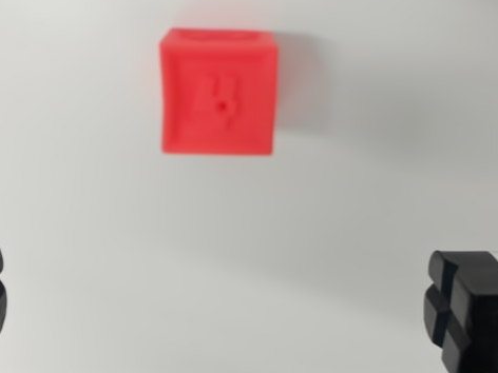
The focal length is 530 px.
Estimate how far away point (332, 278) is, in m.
0.33
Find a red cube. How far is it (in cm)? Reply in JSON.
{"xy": [219, 73], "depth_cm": 24.9}
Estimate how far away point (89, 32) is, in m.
0.29
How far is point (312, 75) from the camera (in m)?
0.29
